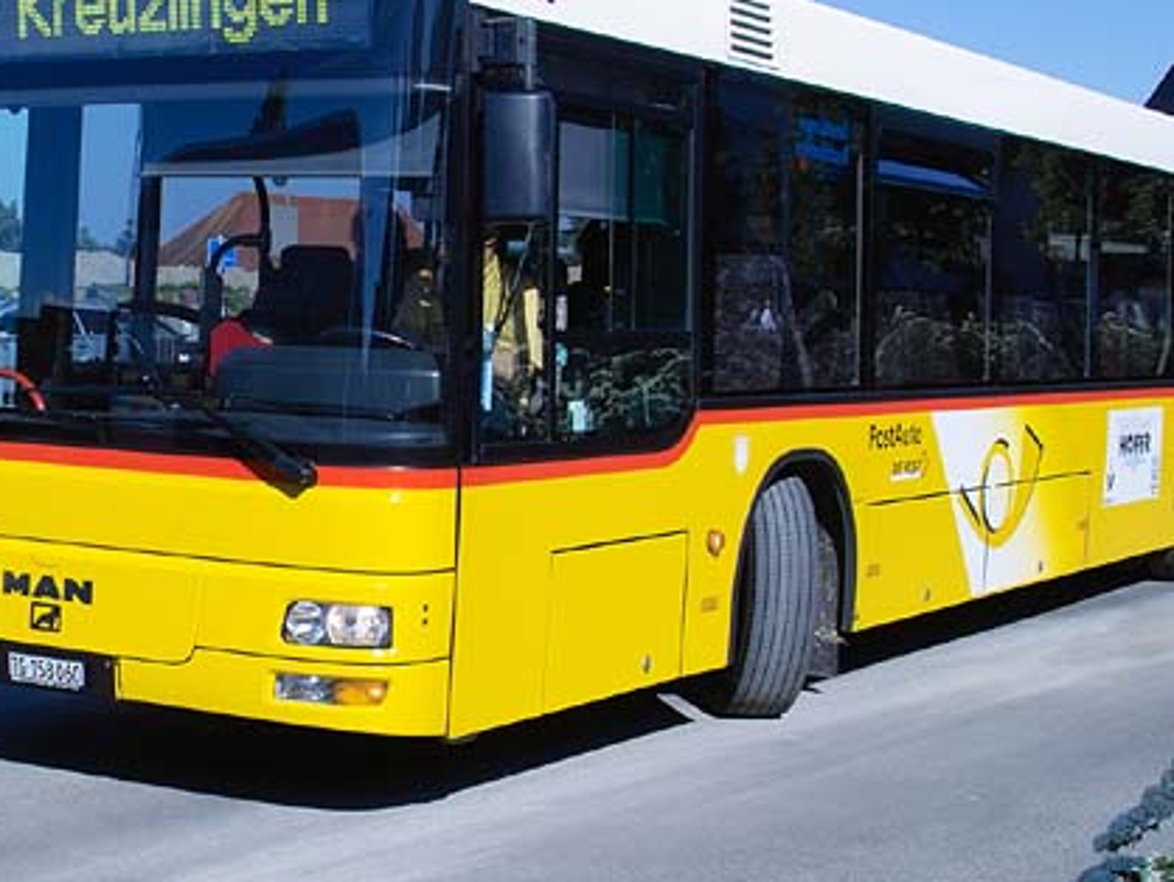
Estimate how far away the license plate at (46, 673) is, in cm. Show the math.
Edges: (5, 666), (87, 677)
True size ≈ 25.3 cm
Size in pixels = √((87 - 5)² + (677 - 666)²) = 83 px
Focal length ≈ 2160 px
Depth = focal length · true size / size in pixels = 2160 · 25.3 / 83 = 658.4 cm
